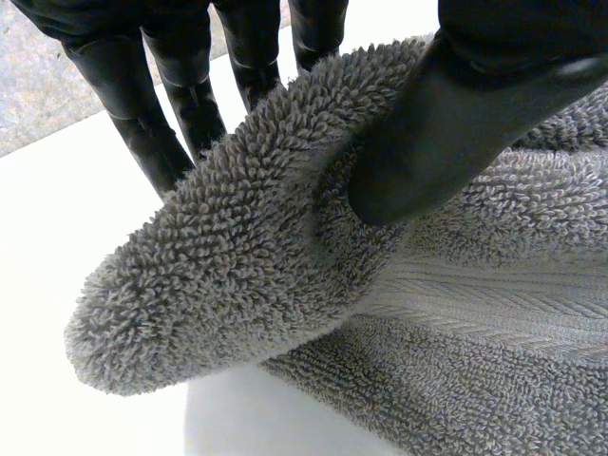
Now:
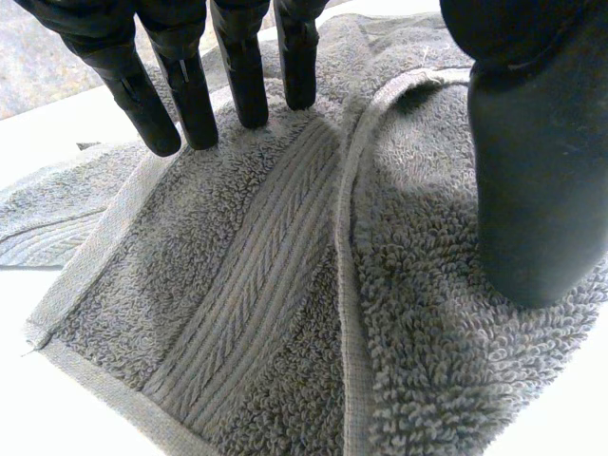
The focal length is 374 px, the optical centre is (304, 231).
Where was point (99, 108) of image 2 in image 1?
[35, 172]
